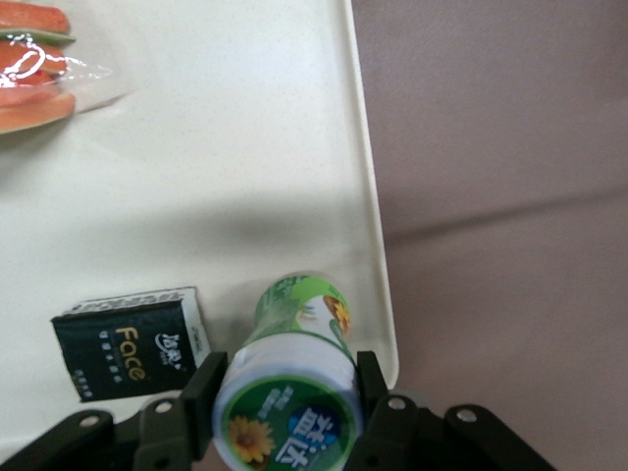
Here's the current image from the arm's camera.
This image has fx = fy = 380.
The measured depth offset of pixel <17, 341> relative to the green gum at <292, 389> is 11 centimeters.
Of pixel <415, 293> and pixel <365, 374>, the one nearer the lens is pixel <365, 374>.
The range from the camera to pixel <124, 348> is 20 centimeters.
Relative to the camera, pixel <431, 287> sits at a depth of 23 centimeters.
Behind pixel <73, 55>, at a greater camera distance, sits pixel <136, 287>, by 3 centimeters.
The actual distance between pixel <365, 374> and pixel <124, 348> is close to 14 centimeters.
